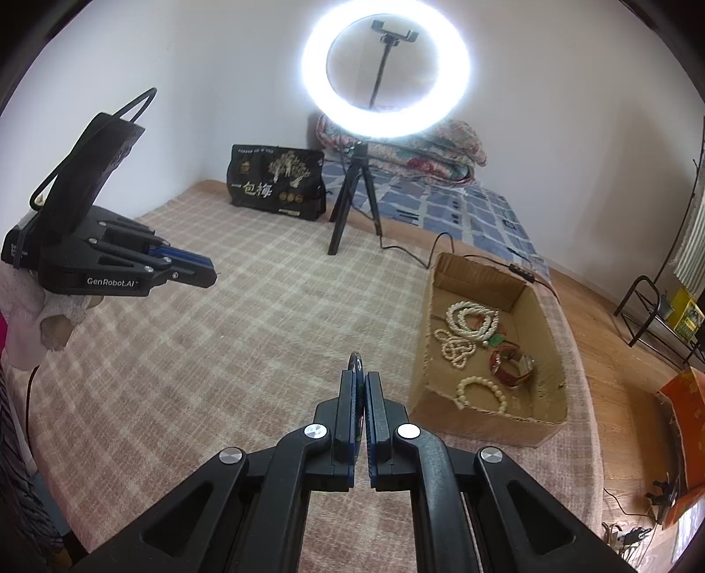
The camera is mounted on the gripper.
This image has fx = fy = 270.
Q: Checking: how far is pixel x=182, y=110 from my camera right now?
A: 44.6 cm or so.
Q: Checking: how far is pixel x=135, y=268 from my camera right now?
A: 12.0 cm or so.
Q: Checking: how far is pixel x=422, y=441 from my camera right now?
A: 6.8 cm or so.
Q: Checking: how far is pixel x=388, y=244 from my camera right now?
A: 51.2 cm or so.
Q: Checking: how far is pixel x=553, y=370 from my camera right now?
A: 25.2 cm or so.
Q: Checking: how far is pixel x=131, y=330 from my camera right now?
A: 25.8 cm or so.
